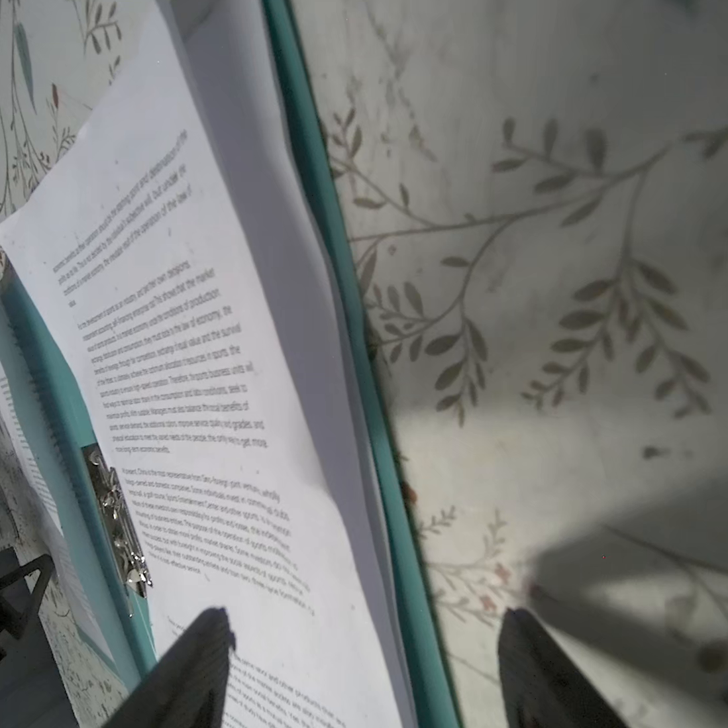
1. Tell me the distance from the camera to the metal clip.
10.1 in
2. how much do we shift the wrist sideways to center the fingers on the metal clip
5.6 in left
